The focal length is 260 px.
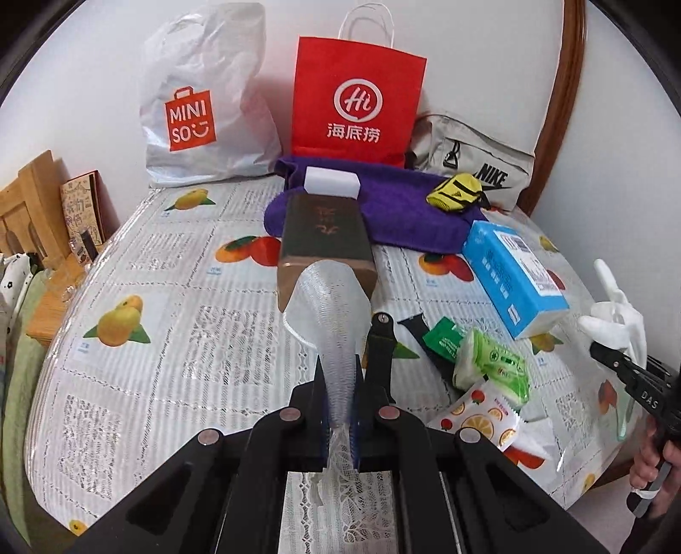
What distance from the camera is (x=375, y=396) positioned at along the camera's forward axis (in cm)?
8.6

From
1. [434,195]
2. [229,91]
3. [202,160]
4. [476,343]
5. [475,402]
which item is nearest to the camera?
[475,402]

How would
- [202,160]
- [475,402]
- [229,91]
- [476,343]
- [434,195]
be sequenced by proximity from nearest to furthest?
[475,402] → [476,343] → [229,91] → [202,160] → [434,195]

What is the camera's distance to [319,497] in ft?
0.451

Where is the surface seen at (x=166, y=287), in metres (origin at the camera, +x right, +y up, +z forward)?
(-0.180, 0.009, 0.234)

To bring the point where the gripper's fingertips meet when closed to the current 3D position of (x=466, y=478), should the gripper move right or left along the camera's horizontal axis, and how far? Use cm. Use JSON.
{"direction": "right", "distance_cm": 3.3}

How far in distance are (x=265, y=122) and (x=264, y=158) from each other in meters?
0.068

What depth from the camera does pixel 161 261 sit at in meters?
0.259

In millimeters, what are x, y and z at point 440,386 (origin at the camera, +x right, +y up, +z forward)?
(91, -79, 206)

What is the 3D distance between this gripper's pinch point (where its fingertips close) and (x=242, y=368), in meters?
0.100

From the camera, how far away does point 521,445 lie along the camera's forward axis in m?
0.152

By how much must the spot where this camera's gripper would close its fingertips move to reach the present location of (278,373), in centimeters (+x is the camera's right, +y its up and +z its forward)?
(-4.5, -2.6, 6.6)

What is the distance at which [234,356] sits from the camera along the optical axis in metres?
0.199

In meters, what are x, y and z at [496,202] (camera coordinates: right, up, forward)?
(0.381, 0.223, 0.511)

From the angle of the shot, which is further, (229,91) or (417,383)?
(229,91)

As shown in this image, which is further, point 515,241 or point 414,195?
point 414,195

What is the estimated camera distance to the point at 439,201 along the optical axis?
0.419 meters

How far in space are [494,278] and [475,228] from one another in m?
0.073

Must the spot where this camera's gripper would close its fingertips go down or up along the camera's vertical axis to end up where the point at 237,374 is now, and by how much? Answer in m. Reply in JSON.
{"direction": "down", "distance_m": 0.027}

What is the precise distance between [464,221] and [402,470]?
0.458m

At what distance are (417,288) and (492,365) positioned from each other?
0.420 feet

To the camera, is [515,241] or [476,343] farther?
[515,241]

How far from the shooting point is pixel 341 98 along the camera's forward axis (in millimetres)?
360

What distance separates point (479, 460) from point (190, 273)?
28.9cm

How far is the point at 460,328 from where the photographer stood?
0.831 ft

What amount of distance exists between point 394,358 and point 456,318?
0.096 metres

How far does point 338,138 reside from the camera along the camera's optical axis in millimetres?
420
